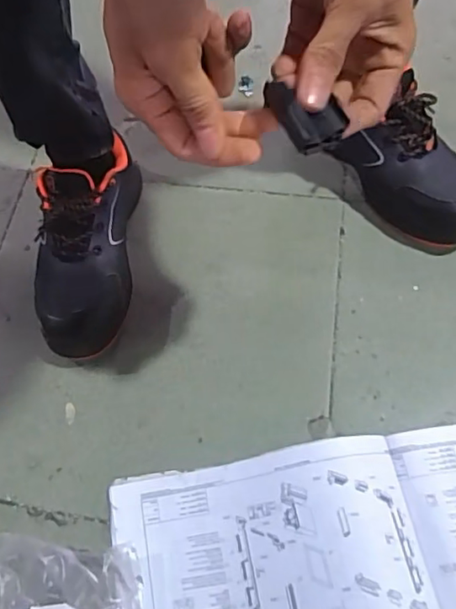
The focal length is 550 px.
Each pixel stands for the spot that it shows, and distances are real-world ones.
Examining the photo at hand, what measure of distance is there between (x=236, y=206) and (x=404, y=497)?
14.22 inches

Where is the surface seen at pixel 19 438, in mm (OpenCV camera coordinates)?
(-209, 134, 533)

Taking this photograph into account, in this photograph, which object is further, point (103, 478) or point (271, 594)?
point (103, 478)

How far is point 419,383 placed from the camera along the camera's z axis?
1.834ft

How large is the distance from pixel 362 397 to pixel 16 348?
1.189ft

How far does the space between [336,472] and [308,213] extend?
0.31 m

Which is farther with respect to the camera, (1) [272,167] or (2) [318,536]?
(1) [272,167]

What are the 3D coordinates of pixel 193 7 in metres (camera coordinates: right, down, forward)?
(-0.018, -0.143, 0.266)

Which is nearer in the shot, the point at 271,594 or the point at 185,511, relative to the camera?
the point at 271,594

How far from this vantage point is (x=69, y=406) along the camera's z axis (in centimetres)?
54.8

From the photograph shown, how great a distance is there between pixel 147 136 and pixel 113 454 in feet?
1.41

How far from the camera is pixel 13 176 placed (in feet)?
2.26

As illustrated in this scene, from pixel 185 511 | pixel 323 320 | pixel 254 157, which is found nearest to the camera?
pixel 254 157

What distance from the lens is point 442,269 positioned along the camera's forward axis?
62.3 centimetres

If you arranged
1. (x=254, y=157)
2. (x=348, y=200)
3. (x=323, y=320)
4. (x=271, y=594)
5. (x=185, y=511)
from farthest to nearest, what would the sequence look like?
(x=348, y=200) → (x=323, y=320) → (x=185, y=511) → (x=271, y=594) → (x=254, y=157)

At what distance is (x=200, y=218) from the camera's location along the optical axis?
658mm

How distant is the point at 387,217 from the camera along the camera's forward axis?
648mm

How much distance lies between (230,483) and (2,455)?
0.741ft

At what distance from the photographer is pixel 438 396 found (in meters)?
0.55

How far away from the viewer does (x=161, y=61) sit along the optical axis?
27.7 centimetres

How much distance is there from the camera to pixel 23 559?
452 millimetres

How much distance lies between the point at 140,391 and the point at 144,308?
93mm

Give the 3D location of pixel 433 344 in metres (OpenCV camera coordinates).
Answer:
(0.203, 0.040, 0.577)
